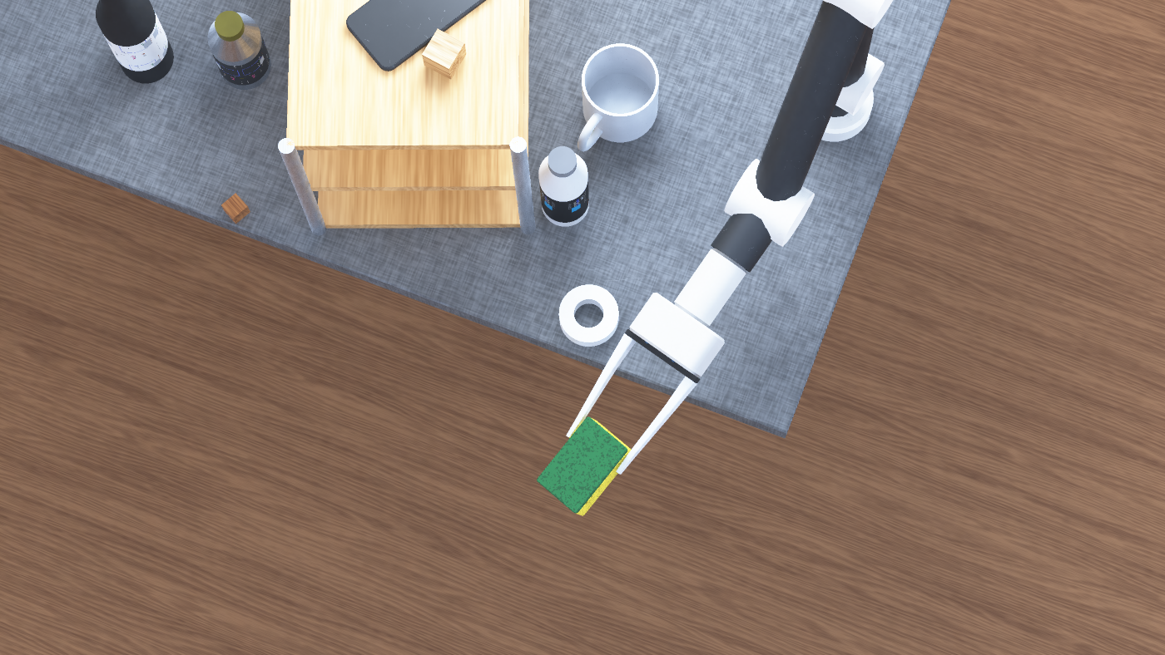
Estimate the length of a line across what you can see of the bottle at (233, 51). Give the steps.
Real size ≈ 5.5 cm
Opposite edges: (215, 60), (262, 39)
Size in pixels = √((262 − 215)² + (60 − 39)²) = 51 px
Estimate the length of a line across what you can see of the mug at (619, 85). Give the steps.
Real size ≈ 10.7 cm
Opposite edges: (616, 141), (622, 43)
Size in pixels = √((622 − 616)² + (141 − 43)²) = 98 px
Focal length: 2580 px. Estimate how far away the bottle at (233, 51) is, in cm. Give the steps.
Depth = focal length × real size ÷ size in pixels = 2580 × 5.5 ÷ 51 = 278.2 cm
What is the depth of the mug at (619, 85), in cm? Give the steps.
Depth = focal length × real size ÷ size in pixels = 2580 × 10.7 ÷ 98 = 281.7 cm
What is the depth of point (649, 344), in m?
2.649
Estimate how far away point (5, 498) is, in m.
3.525
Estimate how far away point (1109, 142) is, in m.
3.631
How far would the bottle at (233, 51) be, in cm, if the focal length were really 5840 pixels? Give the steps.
Depth = focal length × real size ÷ size in pixels = 5840 × 5.5 ÷ 51 = 629.8 cm
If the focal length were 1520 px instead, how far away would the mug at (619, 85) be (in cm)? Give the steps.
Depth = focal length × real size ÷ size in pixels = 1520 × 10.7 ÷ 98 = 166.0 cm
